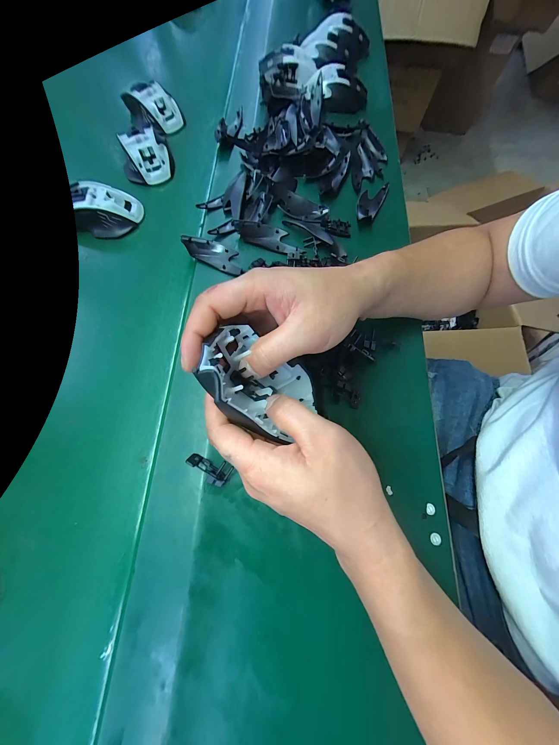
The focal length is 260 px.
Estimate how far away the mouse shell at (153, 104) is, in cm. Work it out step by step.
Edge pixels: (135, 83), (173, 134)
True span ≈ 10.4 cm
Span in the image = √((173 - 135)² + (134 - 83)²) = 64 px
Distance from the camera = focal length × true span / span in the image = 260 × 10.4 / 64 = 42.2 cm
